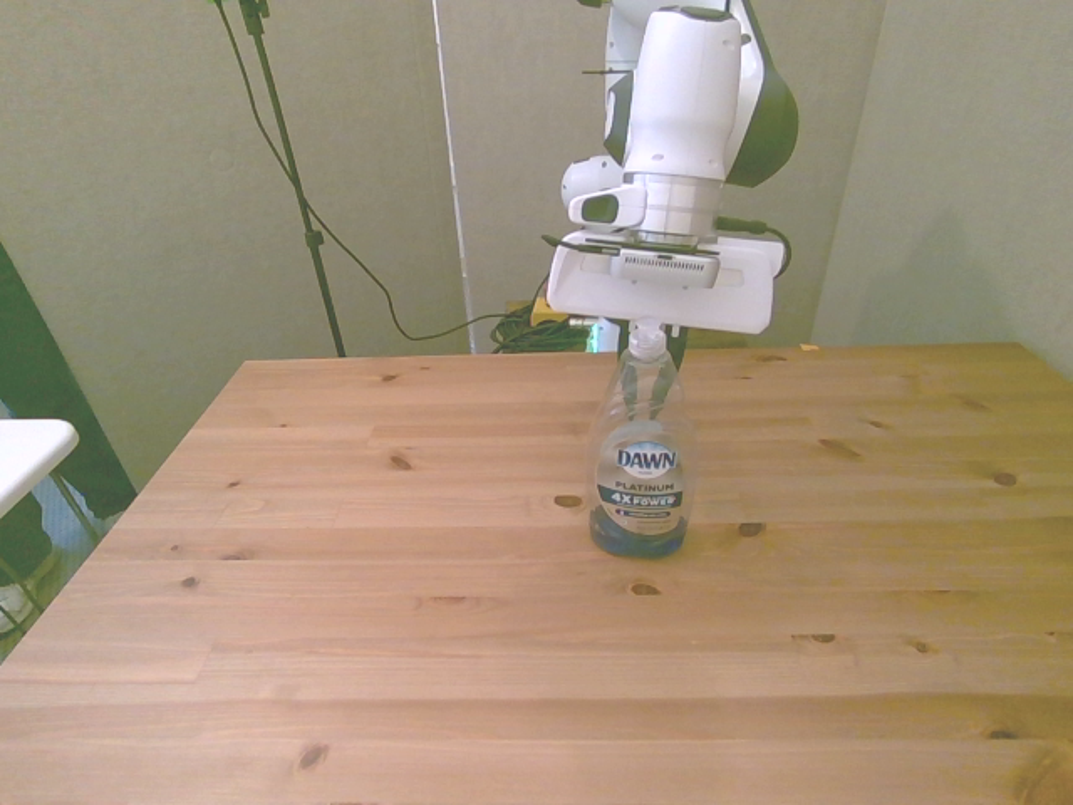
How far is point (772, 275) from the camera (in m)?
0.562
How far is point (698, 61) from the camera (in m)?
0.503
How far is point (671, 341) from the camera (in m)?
0.599
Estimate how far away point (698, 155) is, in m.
0.527
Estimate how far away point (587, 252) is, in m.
0.582
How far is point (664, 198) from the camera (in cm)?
53.5
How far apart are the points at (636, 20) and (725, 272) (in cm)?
35.2
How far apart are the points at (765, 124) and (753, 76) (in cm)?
6.2
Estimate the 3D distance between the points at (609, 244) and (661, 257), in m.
0.047
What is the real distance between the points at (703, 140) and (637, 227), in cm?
8.3
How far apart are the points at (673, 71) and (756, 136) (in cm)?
13.0
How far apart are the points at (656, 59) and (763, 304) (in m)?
0.217
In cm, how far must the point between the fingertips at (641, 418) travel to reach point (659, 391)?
3.6
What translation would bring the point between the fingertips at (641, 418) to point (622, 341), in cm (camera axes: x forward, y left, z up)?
-3.0, 2.2, 7.2
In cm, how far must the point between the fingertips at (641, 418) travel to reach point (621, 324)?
9.6
